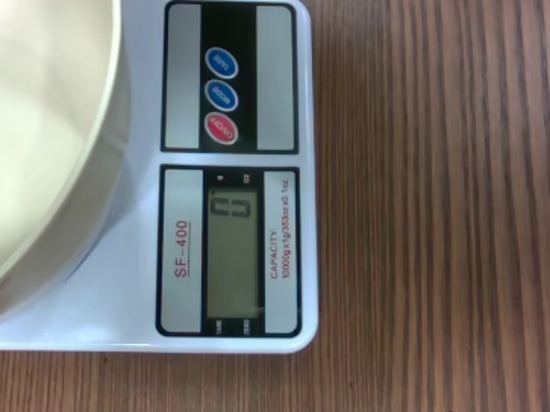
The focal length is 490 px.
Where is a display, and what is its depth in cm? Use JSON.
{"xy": [231, 203], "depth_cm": 19.5}
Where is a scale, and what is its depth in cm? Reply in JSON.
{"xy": [191, 282], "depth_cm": 19.1}
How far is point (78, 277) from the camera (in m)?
0.193
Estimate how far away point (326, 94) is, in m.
0.217
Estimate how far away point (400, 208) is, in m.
0.207
